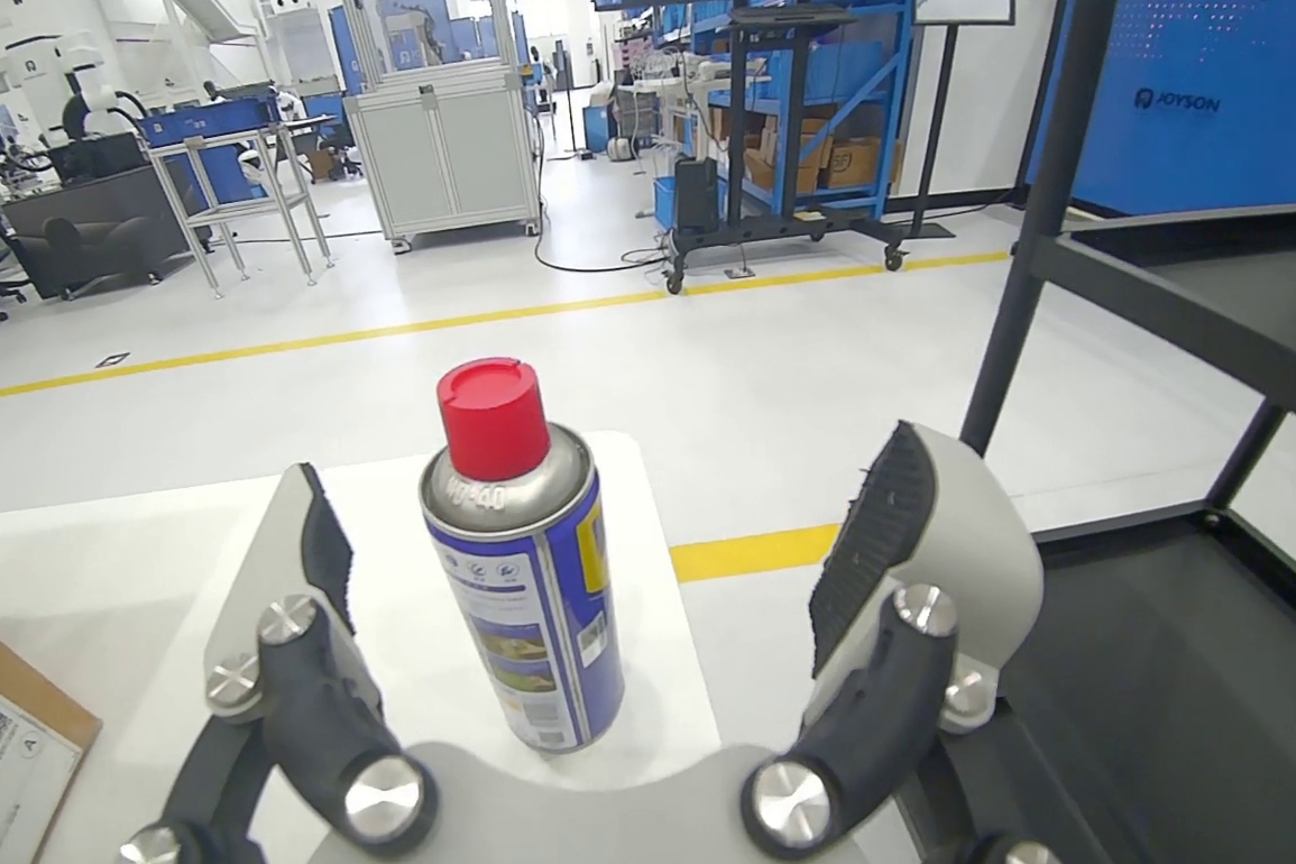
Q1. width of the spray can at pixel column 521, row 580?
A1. 0.057 meters

